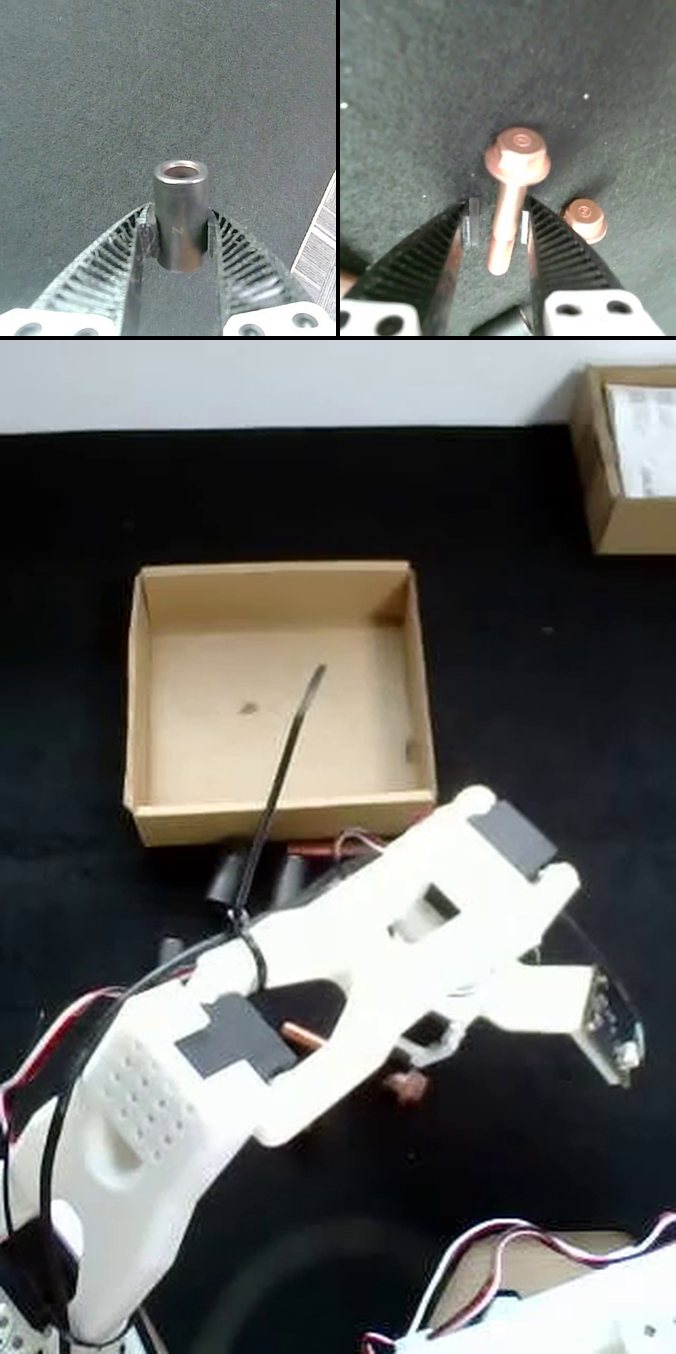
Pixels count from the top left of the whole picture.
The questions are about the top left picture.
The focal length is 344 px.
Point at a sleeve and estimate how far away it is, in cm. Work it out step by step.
Position in the image: (180, 184)
Endpoints: (156, 216), (208, 214)
Span in the image = √((208 − 156)² + (216 − 214)²) = 52 px
Real span ≈ 1.8 cm
Distance = focal length × real span ÷ span in the image = 344 × 1.8 ÷ 52 = 11.9 cm
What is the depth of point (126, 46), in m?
0.254
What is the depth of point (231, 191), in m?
0.235
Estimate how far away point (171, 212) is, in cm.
11.6
